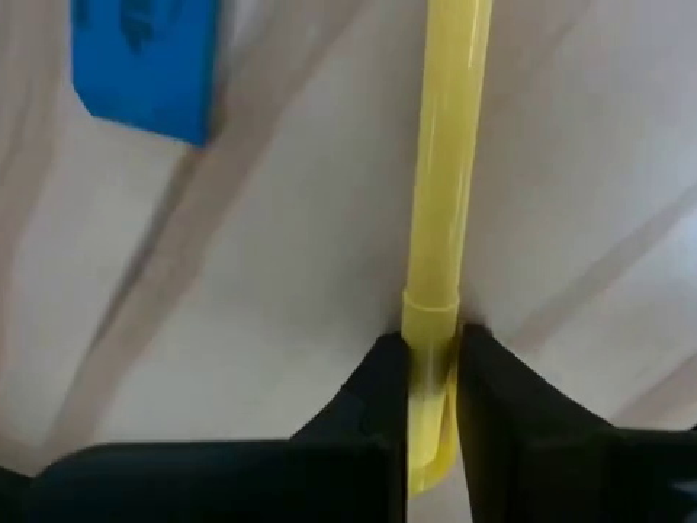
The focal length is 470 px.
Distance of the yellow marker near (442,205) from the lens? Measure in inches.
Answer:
2.9 in
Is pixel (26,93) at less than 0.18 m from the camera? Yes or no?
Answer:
Yes
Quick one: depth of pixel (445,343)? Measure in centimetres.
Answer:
8.6 cm
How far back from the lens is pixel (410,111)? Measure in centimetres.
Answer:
7.1 cm
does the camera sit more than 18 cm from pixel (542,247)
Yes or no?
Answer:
No
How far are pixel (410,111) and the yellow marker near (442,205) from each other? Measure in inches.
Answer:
0.6 in
